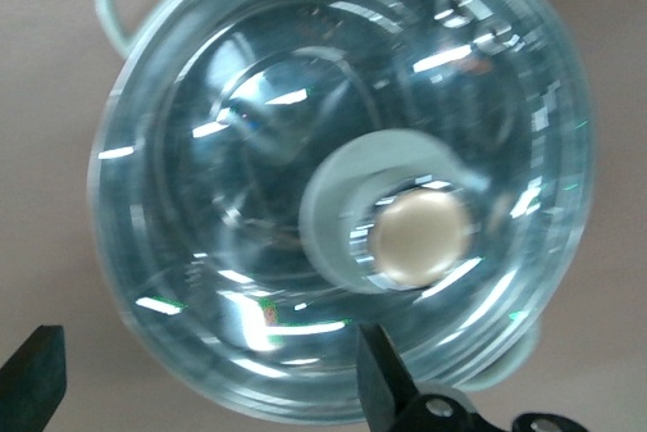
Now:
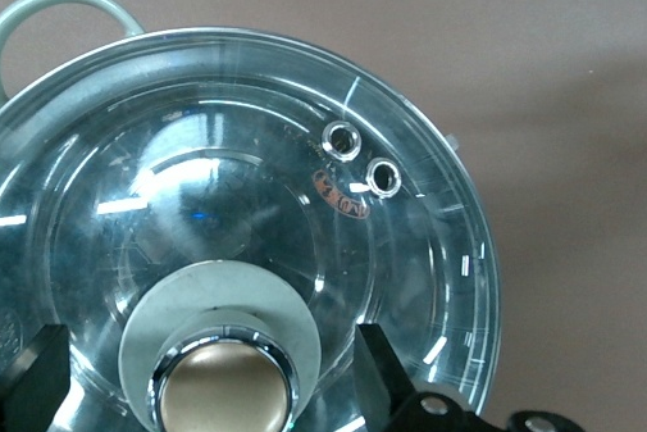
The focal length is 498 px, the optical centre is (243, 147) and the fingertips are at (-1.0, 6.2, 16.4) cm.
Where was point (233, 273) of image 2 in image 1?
[388, 138]
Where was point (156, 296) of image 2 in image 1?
[330, 174]
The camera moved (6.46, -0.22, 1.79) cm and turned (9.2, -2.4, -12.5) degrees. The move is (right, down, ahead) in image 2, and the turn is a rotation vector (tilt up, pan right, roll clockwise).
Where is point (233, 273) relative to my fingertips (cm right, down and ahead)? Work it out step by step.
Same point in image 1: (388, 138)
Lens distortion: small
With the camera's turn undone = (388, 138) rotated by (-9.2, 2.4, 12.5) degrees = (403, 253)
Parallax in x = 403 - 233 = 170 px
Pixels from centre = 403 - 243 = 160 px
Depth = (focal length × move right - pixels from centre × move ahead) / parallax = (498 × 6.46 - 160 × 1.79) / 170 = (3217.08 - 286.4) / 170 = 2930.68 / 170 = 17.2 cm
Right of the camera = (x - centre x) × depth / focal length = (233 - 243) × 17.2 / 498 = -0.3 cm
Down from the camera = (y - centre y) × depth / focal length = (273 - 147) × 17.2 / 498 = 4.4 cm
Offset = (right, down, depth) - fingertips = (-0.3, 4.4, 17.2) - (-1.0, 6.2, 16.4) = (0.7, -1.8, 0.8) cm
Between the fingers? maybe
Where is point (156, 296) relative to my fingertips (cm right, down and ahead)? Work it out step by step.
Same point in image 1: (330, 174)
Lens distortion: small
With the camera's turn undone = (330, 174) rotated by (-9.2, 2.4, 12.5) degrees = (337, 277)
Parallax in x = 337 - 156 = 181 px
Pixels from centre = 337 - 243 = 94 px
Depth = (focal length × move right - pixels from centre × move ahead) / parallax = (498 × 6.46 - 94 × 1.79) / 181 = (3217.08 - 168.26) / 181 = 3048.82 / 181 = 16.8 cm
Right of the camera = (x - centre x) × depth / focal length = (156 - 243) × 16.8 / 498 = -2.9 cm
Down from the camera = (y - centre y) × depth / focal length = (296 - 147) × 16.8 / 498 = 5.0 cm
Offset = (right, down, depth) - fingertips = (-2.9, 5.0, 16.8) - (-1.0, 6.2, 16.4) = (-1.9, -1.2, 0.4) cm
Between the fingers? maybe
